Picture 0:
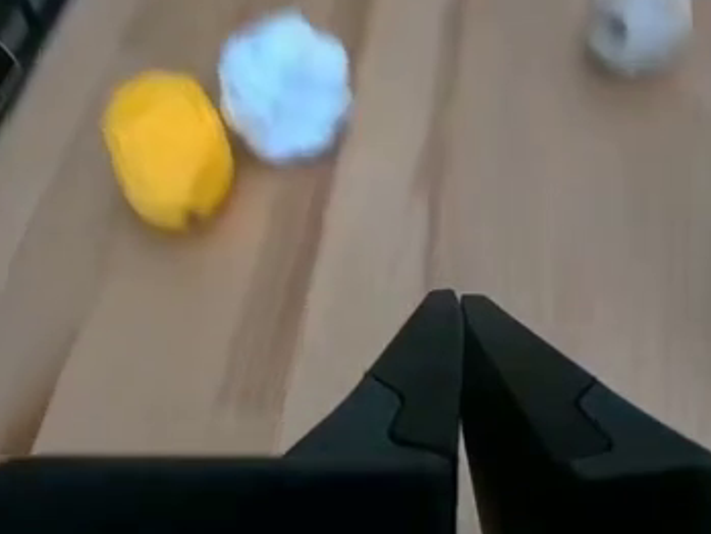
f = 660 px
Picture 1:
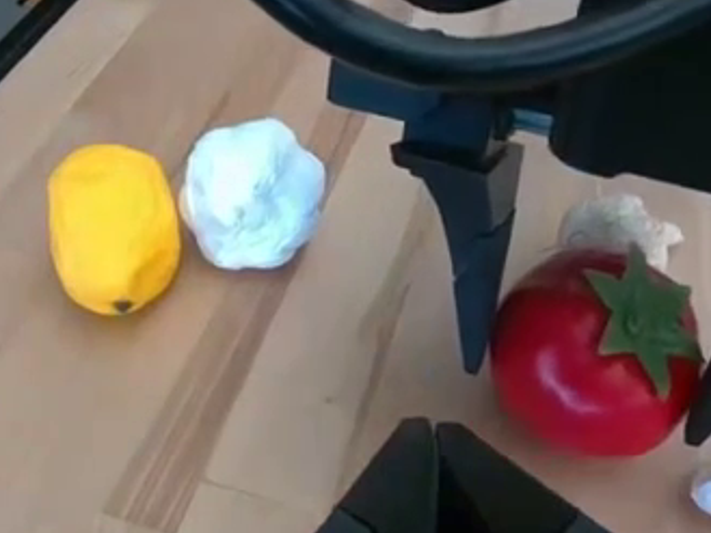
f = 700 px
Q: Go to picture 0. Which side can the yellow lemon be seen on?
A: Left
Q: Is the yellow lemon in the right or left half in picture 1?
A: Left
